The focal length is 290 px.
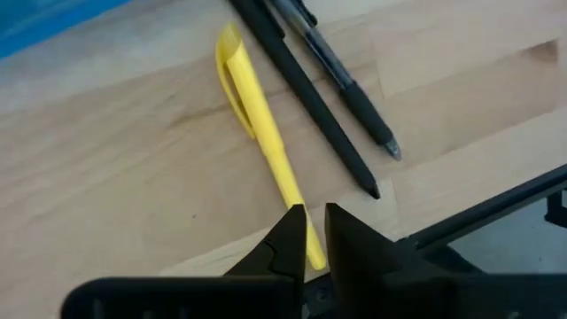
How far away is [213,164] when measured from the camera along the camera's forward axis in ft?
0.518

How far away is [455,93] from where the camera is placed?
6.76 inches

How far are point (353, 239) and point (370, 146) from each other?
10.3 centimetres

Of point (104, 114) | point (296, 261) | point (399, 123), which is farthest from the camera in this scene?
point (399, 123)

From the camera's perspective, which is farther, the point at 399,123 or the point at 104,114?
the point at 399,123

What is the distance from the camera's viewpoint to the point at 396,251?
6.8 cm

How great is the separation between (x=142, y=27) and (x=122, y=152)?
6.4 centimetres

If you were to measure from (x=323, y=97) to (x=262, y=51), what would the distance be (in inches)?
1.57

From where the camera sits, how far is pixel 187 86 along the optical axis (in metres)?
0.148

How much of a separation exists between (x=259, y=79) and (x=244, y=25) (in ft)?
0.090

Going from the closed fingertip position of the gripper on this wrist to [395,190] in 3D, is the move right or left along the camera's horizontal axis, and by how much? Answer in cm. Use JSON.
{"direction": "right", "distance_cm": 5.8}

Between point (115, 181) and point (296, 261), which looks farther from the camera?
point (115, 181)

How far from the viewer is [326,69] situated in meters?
0.151

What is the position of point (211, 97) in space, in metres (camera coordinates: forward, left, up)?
(0.151, 0.039, 0.035)

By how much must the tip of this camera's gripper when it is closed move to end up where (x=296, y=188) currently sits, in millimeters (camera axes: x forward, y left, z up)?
(55, 4, 5)

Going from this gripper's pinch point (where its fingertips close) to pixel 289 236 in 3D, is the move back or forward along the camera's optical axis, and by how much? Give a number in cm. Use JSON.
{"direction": "back", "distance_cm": 3.2}

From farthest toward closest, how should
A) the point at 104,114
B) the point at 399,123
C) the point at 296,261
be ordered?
1. the point at 399,123
2. the point at 104,114
3. the point at 296,261

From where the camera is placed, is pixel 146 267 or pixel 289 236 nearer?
pixel 289 236

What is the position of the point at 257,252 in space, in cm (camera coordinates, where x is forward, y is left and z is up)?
(6.8, 0.7, -2.1)

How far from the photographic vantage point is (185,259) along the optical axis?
16.6 centimetres

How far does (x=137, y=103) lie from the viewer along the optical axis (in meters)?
0.145

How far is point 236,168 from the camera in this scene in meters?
0.160

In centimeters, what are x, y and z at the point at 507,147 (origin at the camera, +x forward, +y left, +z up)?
(18.8, -14.7, 1.0)

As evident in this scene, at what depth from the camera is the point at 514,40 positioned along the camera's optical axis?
0.567 feet

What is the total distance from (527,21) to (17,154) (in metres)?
0.293

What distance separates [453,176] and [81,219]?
221 mm

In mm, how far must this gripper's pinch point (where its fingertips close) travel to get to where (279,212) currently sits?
62
